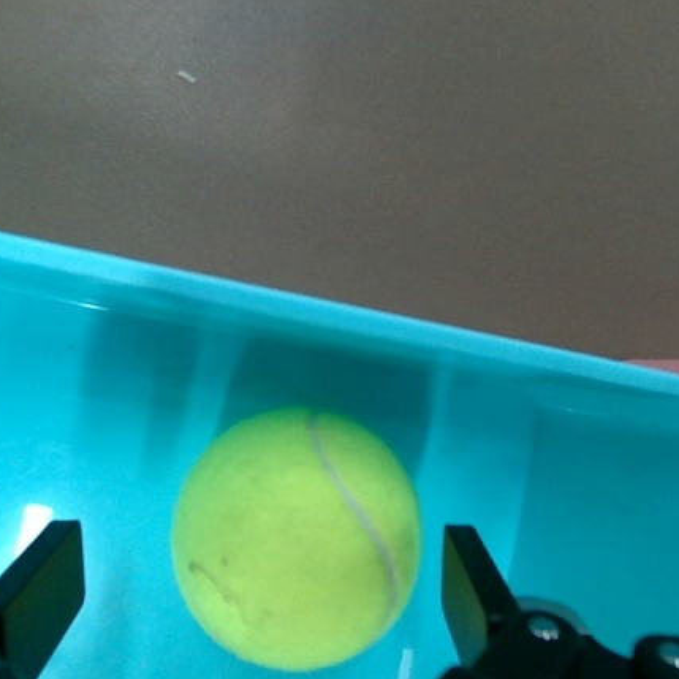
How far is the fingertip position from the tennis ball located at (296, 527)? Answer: 2.6 cm
